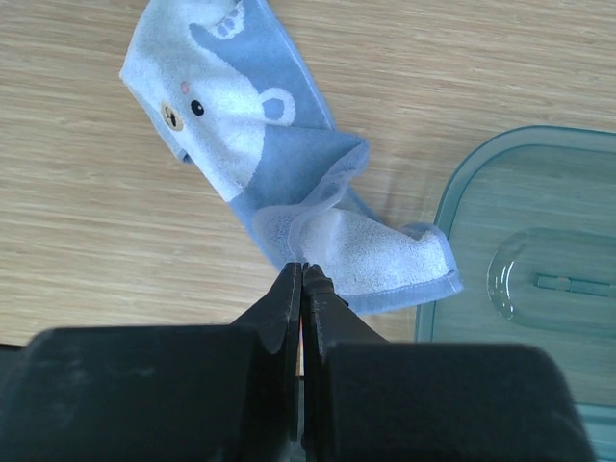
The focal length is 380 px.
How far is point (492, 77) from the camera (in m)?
0.345
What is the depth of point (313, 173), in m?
0.334
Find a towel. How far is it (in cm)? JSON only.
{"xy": [221, 81], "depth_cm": 32.4}
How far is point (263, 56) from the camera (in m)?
0.328
